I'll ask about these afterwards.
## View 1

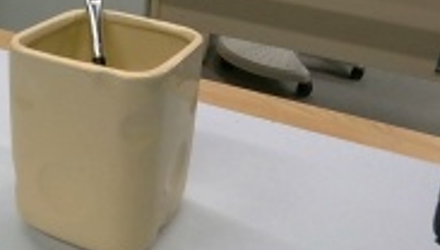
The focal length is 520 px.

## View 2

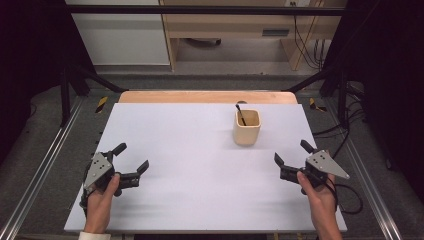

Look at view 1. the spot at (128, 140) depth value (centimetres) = 23.0
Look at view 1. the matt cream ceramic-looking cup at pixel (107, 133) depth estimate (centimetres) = 22.7
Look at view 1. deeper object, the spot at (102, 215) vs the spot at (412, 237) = spot at (412, 237)
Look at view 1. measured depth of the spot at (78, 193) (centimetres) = 24.8
